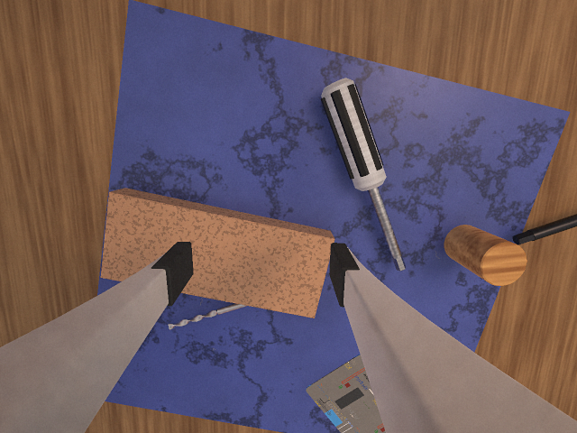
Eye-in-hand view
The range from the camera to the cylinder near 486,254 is 17.6 centimeters.
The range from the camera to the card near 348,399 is 24.5 centimeters.
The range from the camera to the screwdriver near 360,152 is 18.4 centimeters.
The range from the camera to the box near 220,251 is 19.6 centimeters.
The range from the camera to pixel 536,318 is 23.5 centimeters.
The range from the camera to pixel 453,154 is 20.7 centimeters.
